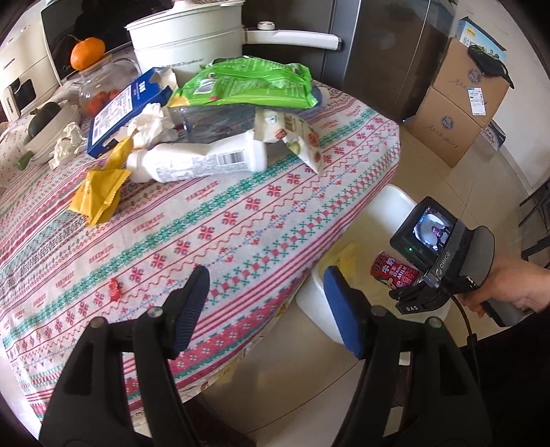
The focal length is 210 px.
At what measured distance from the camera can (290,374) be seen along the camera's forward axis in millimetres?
376

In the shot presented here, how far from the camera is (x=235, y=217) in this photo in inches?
8.35

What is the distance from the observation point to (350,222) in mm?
220

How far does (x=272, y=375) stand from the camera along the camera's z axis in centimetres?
37.6

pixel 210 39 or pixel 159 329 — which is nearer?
pixel 159 329

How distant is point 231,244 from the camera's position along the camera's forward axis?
0.198 m

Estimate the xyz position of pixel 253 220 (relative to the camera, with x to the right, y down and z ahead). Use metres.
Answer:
(-0.013, 0.003, 0.211)

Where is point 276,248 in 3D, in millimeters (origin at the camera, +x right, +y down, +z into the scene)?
(9, 29, 197)

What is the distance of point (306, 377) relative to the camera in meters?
0.373

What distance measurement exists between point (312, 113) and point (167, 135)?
8.64 inches

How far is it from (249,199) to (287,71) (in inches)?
7.19

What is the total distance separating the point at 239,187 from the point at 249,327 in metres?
0.144

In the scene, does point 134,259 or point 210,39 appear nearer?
point 134,259

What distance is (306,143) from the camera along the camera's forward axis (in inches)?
8.55

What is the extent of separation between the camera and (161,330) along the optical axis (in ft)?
0.210

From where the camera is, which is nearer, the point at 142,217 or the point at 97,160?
the point at 142,217
